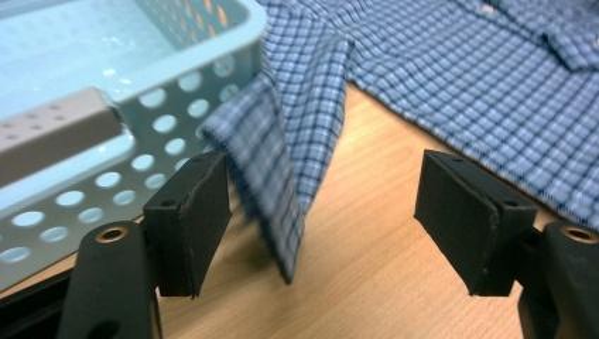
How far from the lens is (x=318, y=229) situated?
0.519 feet

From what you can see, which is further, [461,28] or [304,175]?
[461,28]

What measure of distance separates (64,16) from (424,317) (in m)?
0.35

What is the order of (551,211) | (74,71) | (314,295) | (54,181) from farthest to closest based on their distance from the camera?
(74,71) → (551,211) → (314,295) → (54,181)

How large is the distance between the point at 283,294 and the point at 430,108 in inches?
6.21

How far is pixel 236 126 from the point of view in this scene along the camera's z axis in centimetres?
11.7

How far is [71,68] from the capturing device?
22.4 cm

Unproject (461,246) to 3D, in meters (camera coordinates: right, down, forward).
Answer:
(0.043, 0.020, 0.081)

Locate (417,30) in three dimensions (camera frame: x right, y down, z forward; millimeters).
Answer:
(103, -122, 266)

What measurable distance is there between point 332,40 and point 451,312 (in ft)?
0.65

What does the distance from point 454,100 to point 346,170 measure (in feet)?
0.34

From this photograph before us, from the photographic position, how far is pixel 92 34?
0.25 meters

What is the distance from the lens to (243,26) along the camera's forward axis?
0.393 feet

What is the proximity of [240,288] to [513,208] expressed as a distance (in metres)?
0.11

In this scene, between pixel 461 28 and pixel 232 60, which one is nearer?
pixel 232 60

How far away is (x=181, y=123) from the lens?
0.13 metres

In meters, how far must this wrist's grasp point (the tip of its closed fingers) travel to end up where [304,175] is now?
0.06

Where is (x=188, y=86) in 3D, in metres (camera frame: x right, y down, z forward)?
(-0.043, -0.032, 0.118)

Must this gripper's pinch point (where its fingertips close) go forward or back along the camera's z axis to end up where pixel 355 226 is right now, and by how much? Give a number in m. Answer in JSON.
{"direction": "forward", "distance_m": 0.049}

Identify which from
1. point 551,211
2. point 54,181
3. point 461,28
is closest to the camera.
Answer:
point 54,181

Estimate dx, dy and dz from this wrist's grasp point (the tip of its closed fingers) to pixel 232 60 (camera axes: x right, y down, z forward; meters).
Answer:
(-0.037, -0.046, 0.011)

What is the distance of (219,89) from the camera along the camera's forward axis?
0.428ft

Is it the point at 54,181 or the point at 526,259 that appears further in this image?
the point at 54,181

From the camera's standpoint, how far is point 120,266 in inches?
2.30

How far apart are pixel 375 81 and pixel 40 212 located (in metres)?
0.20

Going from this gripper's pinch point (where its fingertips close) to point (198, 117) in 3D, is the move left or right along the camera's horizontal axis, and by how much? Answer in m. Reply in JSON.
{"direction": "left", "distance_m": 0.054}

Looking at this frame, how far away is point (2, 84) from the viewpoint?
21.2cm
